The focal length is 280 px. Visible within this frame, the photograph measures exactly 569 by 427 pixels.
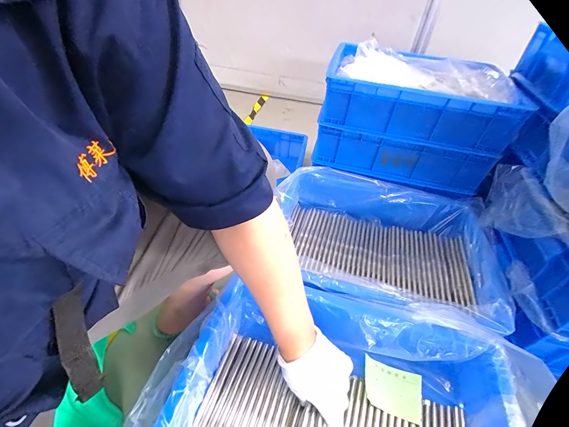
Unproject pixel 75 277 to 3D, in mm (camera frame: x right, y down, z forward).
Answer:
(-146, 45, 195)

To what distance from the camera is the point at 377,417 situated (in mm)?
402

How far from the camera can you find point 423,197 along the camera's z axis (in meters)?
0.640

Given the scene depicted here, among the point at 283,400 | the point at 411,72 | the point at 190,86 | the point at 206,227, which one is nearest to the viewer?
the point at 190,86

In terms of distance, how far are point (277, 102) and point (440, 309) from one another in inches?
56.94

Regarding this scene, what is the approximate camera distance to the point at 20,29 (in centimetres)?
12.2

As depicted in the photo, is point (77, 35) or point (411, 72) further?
point (411, 72)

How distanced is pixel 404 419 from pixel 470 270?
12.05 inches

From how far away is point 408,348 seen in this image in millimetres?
397

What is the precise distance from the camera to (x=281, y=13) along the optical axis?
2.110ft

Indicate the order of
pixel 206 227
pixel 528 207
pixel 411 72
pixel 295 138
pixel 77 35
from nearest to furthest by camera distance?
pixel 77 35, pixel 206 227, pixel 528 207, pixel 411 72, pixel 295 138

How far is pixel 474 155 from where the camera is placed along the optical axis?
0.600 m

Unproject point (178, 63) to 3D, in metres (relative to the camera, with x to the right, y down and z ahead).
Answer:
(-0.066, -0.094, 0.175)

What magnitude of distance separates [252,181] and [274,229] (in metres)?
0.069

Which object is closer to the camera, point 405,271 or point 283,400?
point 283,400

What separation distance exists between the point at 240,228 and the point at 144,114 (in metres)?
0.143

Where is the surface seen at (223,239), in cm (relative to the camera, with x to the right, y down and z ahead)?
(-6.8, 2.9, 30.9)

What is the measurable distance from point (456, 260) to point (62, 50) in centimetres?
65.5

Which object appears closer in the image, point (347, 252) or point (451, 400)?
point (451, 400)

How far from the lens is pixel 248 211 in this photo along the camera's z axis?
0.270 m

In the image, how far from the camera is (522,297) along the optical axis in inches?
18.31

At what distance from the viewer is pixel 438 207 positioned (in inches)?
24.92

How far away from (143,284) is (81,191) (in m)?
0.222
